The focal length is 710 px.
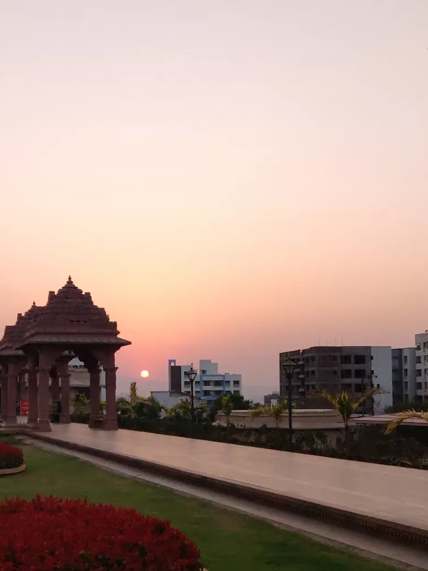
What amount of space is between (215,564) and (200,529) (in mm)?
1728

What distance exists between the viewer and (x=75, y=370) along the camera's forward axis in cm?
5424

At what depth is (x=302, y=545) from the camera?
7.40m

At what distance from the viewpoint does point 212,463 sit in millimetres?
14971

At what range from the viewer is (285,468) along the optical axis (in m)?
14.3

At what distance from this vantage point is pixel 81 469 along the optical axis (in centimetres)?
1513

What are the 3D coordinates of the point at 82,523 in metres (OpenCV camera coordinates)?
(-1.10, 2.01, 5.79)

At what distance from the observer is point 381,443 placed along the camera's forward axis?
16999 mm

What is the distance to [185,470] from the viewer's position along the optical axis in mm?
12861

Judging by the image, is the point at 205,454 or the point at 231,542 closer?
the point at 231,542

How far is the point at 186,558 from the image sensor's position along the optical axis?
545 cm

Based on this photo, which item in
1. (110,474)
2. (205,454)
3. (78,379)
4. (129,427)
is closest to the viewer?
(110,474)

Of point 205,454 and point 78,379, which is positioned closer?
point 205,454

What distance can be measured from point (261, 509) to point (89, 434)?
1683 centimetres

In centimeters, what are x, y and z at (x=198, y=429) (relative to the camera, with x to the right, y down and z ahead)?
(-57, 522, 2534)

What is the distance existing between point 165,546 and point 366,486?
6.62m

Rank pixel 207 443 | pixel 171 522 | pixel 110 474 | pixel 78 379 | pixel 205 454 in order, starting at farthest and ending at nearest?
pixel 78 379 > pixel 207 443 > pixel 205 454 > pixel 110 474 > pixel 171 522

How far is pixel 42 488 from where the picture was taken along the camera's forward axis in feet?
39.3

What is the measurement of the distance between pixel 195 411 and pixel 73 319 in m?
14.3

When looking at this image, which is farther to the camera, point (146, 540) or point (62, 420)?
point (62, 420)

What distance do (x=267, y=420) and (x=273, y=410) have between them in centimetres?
366

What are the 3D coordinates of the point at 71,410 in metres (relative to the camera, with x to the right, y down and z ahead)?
(-9.15, 8.07, 44.91)

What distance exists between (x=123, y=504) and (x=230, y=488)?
1870 mm
